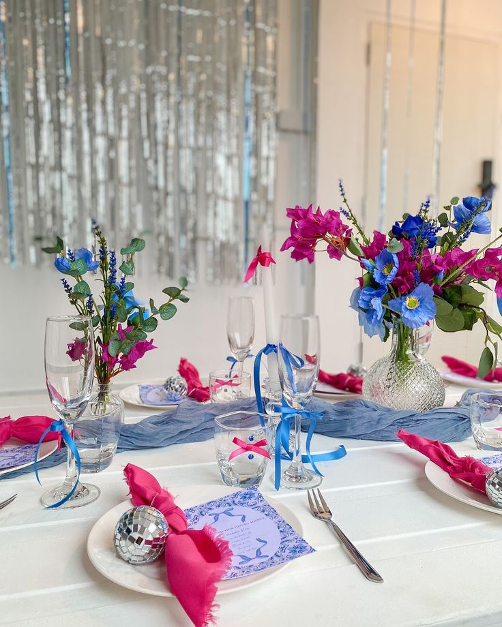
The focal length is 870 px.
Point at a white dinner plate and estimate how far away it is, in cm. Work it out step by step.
Position in the image: (157, 569)
Edges: (89, 559), (300, 526)
Size in pixels = sqrt((300 - 89)^2 + (559 - 526)^2) = 214 px
True size ≈ 22.4 cm
Distance = focal length * true size / size in pixels = 870 * 22.4 / 214 = 91.1 cm
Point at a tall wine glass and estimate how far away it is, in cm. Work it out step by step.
Position in the image: (70, 393)
Edges: (69, 315), (70, 506)
Size in pixels = sqrt((70 - 69)^2 + (506 - 315)^2) = 191 px
True size ≈ 23.0 cm
Distance = focal length * true size / size in pixels = 870 * 23.0 / 191 = 104.8 cm
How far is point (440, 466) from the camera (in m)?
1.146
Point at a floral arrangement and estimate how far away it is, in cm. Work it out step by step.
Position in the image: (112, 304)
Edges: (93, 221), (135, 367)
Size in pixels = sqrt((135 - 93)^2 + (367 - 221)^2) = 152 px
True size ≈ 22.2 cm
Distance = focal length * true size / size in pixels = 870 * 22.2 / 152 = 127.1 cm
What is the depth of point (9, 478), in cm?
113.9
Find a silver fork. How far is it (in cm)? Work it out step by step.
Position in the image: (343, 538)
Edges: (307, 491), (378, 582)
Size in pixels = sqrt((378 - 307)^2 + (582 - 491)^2) = 115 px
True size ≈ 12.8 cm
Distance = focal length * true size / size in pixels = 870 * 12.8 / 115 = 96.8 cm
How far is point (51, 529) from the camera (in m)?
0.996
